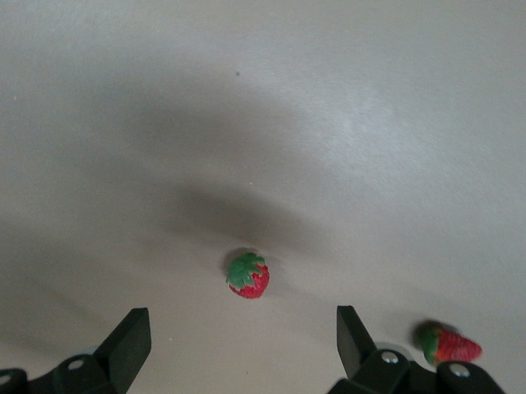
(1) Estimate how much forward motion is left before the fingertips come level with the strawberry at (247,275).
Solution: Around 2.3 inches forward.
